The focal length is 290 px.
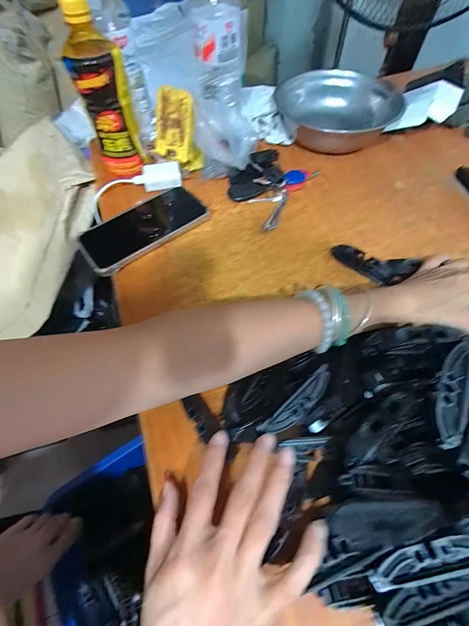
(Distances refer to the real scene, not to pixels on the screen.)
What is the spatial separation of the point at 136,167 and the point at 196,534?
462 millimetres

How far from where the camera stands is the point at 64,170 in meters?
0.56

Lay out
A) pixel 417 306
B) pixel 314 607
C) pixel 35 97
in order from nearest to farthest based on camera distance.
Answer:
pixel 314 607 < pixel 417 306 < pixel 35 97

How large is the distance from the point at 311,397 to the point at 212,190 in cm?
33.3

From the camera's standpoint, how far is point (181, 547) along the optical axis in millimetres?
182

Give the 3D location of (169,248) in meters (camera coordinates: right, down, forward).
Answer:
(-0.086, -0.085, 0.382)

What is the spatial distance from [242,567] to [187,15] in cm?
112.5

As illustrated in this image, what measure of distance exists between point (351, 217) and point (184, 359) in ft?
1.05

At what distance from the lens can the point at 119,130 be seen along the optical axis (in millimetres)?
398

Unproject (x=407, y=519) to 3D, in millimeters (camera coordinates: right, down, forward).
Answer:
(108, 129, 184)

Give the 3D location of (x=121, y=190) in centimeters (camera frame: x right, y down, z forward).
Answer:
(-17.6, -19.1, 45.0)

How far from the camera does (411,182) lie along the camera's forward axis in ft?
1.42

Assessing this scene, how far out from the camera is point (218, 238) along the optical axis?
1.278 feet

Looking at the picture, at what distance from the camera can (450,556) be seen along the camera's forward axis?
18.0 centimetres

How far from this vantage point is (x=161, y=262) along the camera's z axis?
36.6 centimetres

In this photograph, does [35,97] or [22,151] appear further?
[35,97]

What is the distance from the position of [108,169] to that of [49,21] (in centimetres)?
158.0

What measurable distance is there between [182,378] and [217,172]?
35.1 centimetres

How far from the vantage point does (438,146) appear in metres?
0.48

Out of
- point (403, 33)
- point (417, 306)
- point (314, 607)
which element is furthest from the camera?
point (403, 33)

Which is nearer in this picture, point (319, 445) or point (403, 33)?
point (319, 445)

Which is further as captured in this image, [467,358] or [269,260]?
[269,260]

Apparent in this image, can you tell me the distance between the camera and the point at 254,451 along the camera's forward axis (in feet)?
0.70
